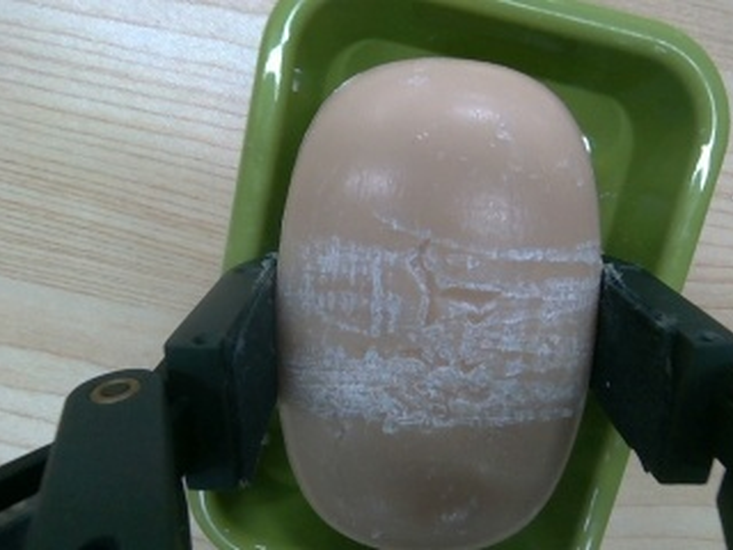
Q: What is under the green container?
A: a pale surface with wood grain
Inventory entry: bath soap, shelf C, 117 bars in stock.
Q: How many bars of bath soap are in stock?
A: There are 117 bars of bath soap in stock.
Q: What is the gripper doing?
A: It seems to be picking up or putting down a rounded object with its two jaws.
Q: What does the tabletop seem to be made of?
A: light wood or wood laminate
Q: How far away from the viewer does the pale pink oval soap bar at (438, 285) sit (cm)?
A: 7.4
